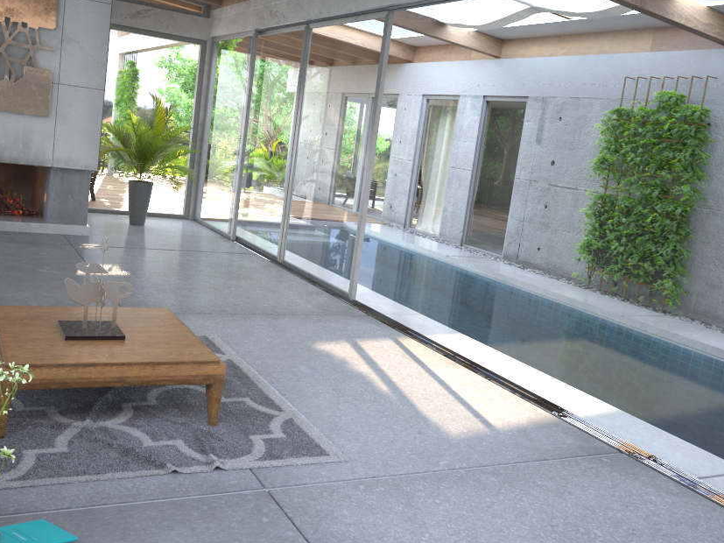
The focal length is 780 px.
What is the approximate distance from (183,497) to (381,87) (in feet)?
15.8

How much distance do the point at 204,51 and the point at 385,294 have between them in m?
5.32

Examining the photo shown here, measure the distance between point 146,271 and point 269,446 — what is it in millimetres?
4200

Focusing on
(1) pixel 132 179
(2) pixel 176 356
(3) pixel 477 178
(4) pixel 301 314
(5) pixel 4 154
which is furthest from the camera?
(3) pixel 477 178

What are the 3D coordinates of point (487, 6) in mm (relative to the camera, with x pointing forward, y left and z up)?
(9955, -1614, 3417)

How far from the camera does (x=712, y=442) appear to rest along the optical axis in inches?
197

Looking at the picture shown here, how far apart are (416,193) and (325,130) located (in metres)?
6.30

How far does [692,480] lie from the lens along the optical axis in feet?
13.6

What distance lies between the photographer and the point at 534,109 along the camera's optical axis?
450 inches

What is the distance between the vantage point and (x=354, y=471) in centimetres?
368

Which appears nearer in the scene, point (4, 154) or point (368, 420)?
point (368, 420)

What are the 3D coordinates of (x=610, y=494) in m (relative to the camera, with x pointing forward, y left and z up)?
(3.83, -1.21, -1.08)

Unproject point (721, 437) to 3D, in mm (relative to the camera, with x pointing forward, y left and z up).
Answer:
(5131, -2341, -1078)

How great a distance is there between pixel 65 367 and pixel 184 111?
8.52 metres

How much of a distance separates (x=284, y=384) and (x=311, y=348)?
0.91 metres

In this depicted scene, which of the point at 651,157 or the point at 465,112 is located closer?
the point at 651,157

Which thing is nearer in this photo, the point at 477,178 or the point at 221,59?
the point at 221,59

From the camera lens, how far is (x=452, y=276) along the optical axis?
1019 cm

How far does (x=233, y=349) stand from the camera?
5.37m

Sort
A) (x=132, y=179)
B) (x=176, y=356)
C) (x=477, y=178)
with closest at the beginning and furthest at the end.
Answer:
(x=176, y=356)
(x=132, y=179)
(x=477, y=178)

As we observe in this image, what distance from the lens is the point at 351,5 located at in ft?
24.3

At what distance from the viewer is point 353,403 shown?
461 cm

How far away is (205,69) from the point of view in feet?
37.5
